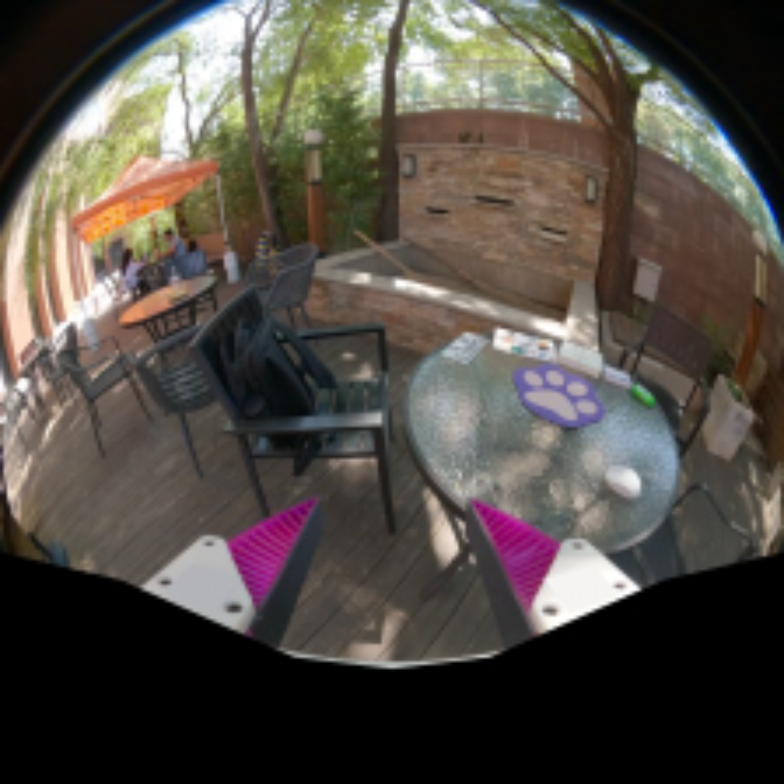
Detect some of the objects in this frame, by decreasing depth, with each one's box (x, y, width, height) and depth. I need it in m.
1. wooden lamp post: [304, 130, 22, 126], 2.573 m
2. black metal chair: [245, 245, 73, 84], 1.865 m
3. round wooden table: [119, 276, 98, 67], 1.345 m
4. black backpack: [220, 318, 116, 158], 0.824 m
5. black metal chair: [189, 287, 207, 245], 0.786 m
6. purple paw print mat: [514, 364, 92, 63], 0.722 m
7. green marker: [630, 385, 24, 21], 0.706 m
8. white computer mouse: [606, 466, 34, 34], 0.460 m

